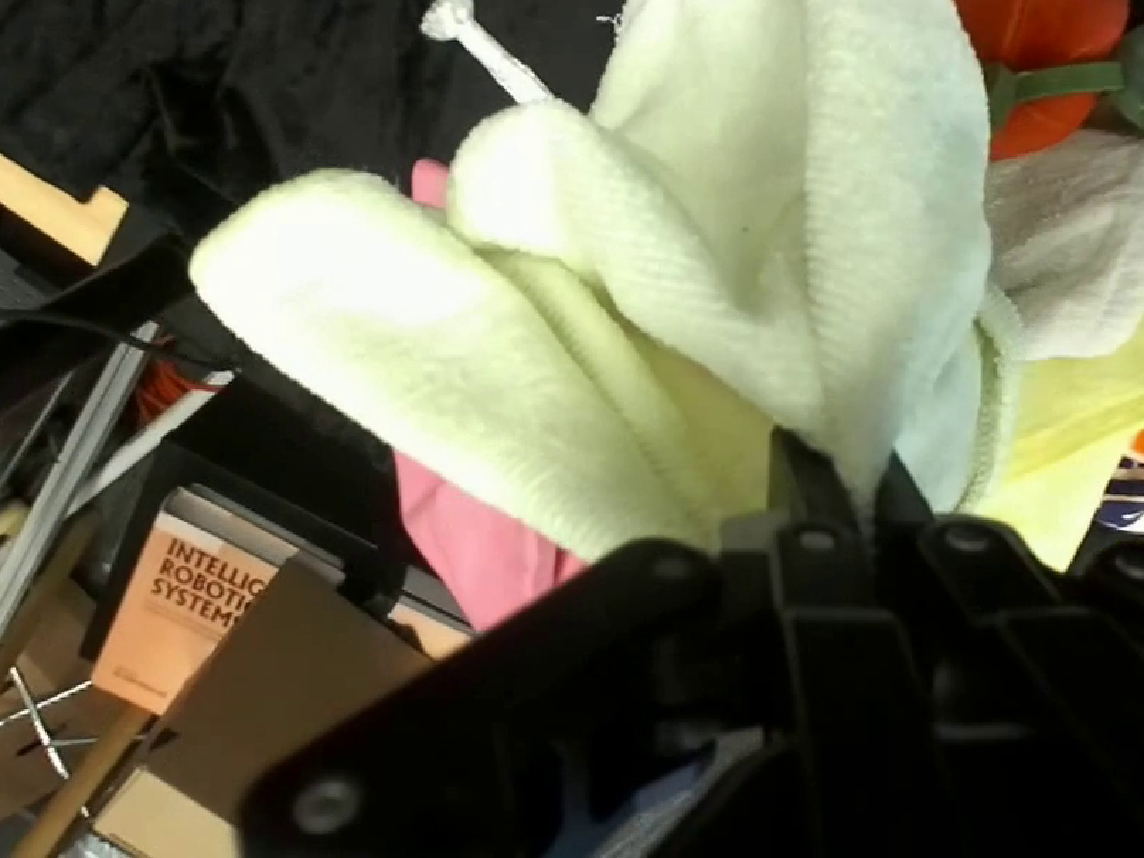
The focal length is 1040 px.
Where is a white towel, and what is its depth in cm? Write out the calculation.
Position in the image: (693, 275)
Opposite edges: (428, 465), (984, 110)
Span in pixels = sqrt((984 - 428)^2 + (465 - 110)^2) = 660 px
Actual span: about 10.4 cm
Depth = focal length * actual span / span in pixels = 1040 * 10.4 / 660 = 16.4 cm
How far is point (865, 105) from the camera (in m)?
0.16
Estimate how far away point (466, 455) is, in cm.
15.7
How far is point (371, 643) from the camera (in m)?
0.96
